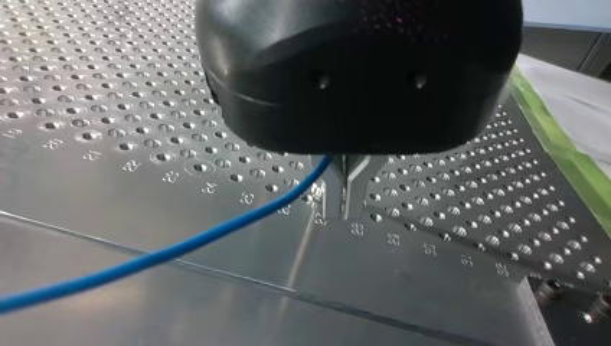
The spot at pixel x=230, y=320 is 0mm above the work surface.
